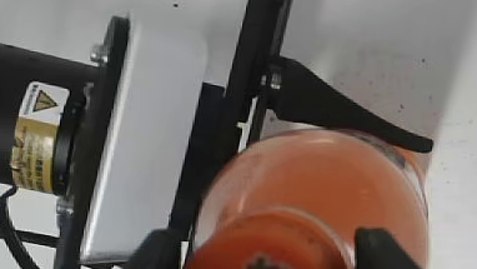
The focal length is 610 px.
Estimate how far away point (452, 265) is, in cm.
33.3
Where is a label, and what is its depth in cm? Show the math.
Pixel: (44, 100)
Edge pixels: (28, 187), (46, 84)
Span in pixels = sqrt((46 - 28)^2 + (187 - 84)^2) = 105 px
Real span: about 4.1 cm
Depth = focal length * real span / span in pixels = 610 * 4.1 / 105 = 23.8 cm
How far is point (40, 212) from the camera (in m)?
0.385
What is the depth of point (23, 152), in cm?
22.6
